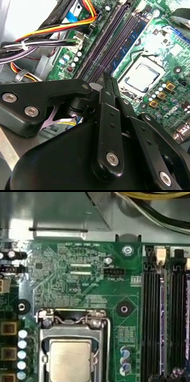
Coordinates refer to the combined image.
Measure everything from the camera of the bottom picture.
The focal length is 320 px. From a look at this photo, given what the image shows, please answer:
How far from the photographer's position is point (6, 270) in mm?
241

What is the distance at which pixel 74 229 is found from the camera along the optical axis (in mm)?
240

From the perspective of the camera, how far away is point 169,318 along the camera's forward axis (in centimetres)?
22.5

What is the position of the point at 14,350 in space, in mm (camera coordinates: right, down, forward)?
(-56, 44, 240)

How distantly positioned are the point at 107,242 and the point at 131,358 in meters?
0.09

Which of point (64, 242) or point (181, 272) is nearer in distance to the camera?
point (181, 272)

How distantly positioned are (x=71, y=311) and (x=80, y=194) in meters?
0.12

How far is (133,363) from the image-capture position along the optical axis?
0.777 feet

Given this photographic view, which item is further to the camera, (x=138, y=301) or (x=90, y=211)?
(x=138, y=301)

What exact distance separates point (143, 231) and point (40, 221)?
0.08 m

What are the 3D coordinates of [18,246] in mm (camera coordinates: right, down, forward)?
(-56, -30, 244)

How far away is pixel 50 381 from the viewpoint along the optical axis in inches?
9.42

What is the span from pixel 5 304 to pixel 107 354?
0.272 feet

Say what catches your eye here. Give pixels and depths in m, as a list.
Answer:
- CPU socket (71, 359): 0.236 m
- slot strips (150, 309): 0.229 m

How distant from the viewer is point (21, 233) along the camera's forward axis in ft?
0.81

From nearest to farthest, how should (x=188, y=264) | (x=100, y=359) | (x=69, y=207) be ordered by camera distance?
(x=69, y=207) < (x=188, y=264) < (x=100, y=359)

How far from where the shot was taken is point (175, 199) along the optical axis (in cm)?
23.6

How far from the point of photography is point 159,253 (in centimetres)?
21.7
